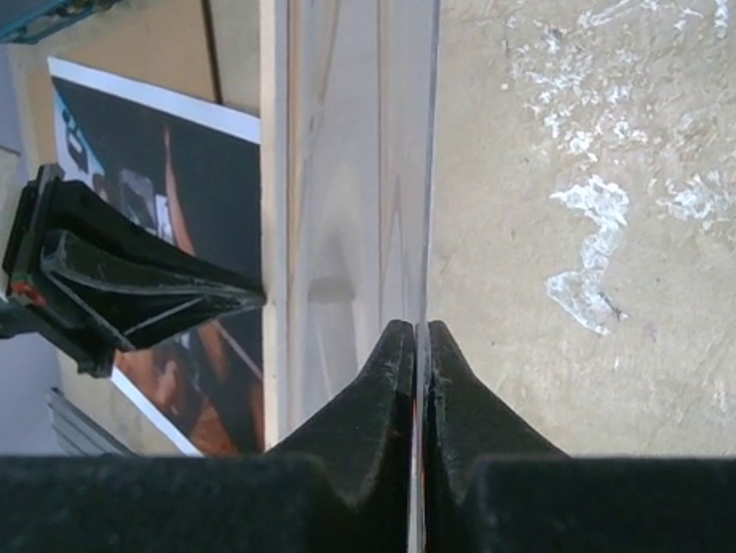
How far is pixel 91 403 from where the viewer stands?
80.6 centimetres

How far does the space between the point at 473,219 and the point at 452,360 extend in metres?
0.196

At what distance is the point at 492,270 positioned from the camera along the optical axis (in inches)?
11.84

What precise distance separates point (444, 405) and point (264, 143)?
1.062ft

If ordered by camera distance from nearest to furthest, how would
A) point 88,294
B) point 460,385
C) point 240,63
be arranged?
point 460,385, point 88,294, point 240,63

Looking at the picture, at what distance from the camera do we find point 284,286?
16.36 inches

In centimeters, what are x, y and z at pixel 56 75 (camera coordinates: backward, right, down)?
(-67.5, -29.3, -19.0)

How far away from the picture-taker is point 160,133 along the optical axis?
52.5cm

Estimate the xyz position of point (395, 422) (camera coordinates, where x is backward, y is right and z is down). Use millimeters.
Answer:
(-91, 4, 19)

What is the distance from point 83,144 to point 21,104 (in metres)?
0.201

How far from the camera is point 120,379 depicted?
69.8cm

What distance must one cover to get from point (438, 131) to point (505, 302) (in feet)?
0.270

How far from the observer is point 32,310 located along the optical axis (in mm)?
352

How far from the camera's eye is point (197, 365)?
0.554 m

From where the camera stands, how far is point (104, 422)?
2.574ft

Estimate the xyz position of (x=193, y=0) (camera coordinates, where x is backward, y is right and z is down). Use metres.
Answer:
(-0.451, -0.111, -0.177)

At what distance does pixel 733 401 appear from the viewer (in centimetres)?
22.7

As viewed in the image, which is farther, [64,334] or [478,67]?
[64,334]

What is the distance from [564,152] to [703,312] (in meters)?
0.078

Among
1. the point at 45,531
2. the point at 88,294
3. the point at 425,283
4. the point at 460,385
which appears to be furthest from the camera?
the point at 88,294

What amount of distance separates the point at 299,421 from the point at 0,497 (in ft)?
1.349

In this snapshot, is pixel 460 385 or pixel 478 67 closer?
pixel 460 385

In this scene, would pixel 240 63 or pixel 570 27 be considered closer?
pixel 570 27
